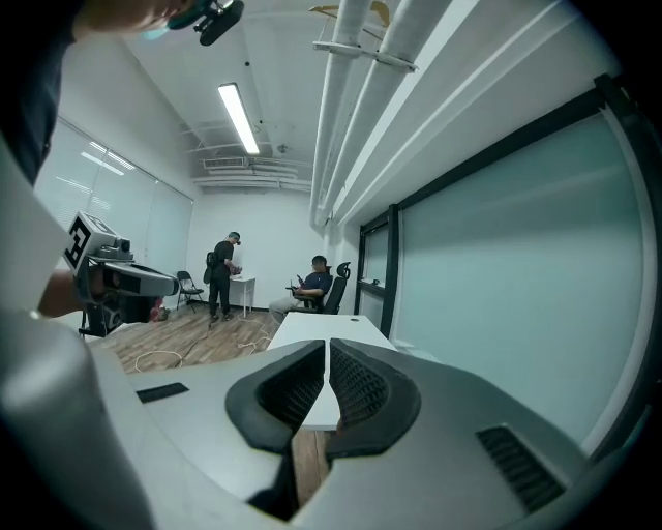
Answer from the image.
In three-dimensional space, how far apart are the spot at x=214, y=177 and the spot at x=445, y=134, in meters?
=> around 3.76 m
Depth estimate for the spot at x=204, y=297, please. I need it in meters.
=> around 2.95 m
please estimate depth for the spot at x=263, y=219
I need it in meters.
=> around 3.24 m
